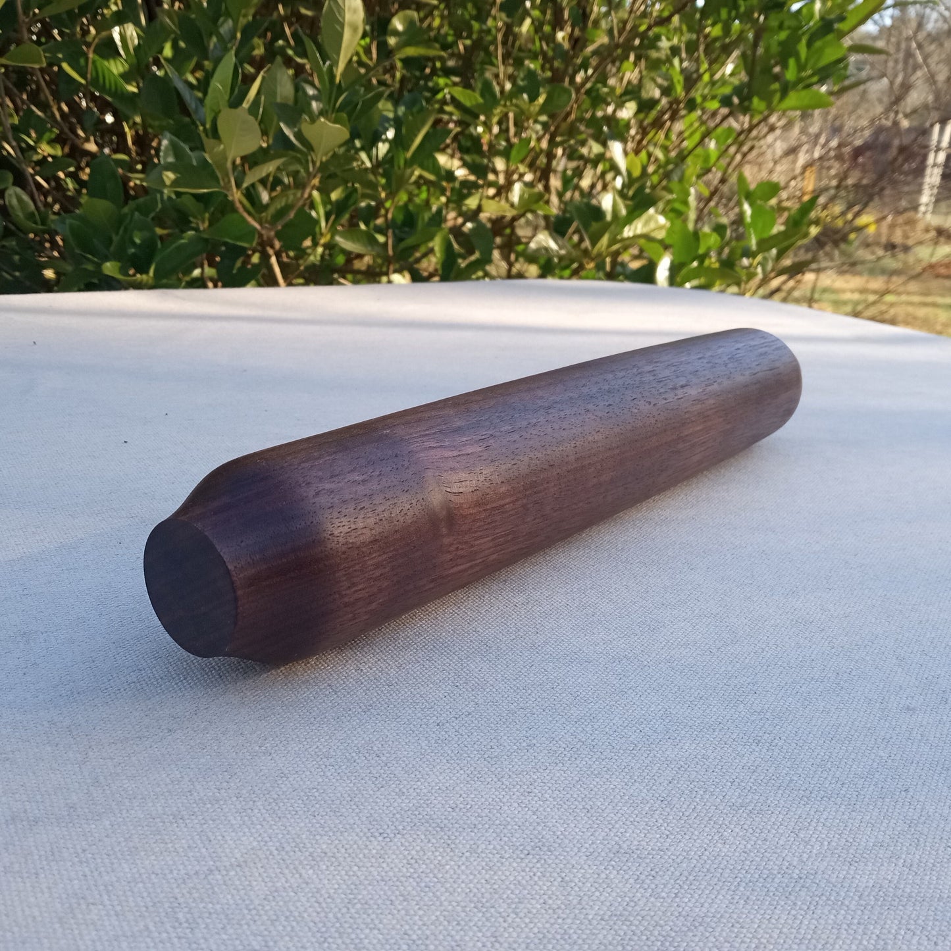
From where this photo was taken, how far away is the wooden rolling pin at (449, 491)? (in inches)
17.5 in
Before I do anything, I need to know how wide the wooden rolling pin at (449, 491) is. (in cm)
5.5 cm
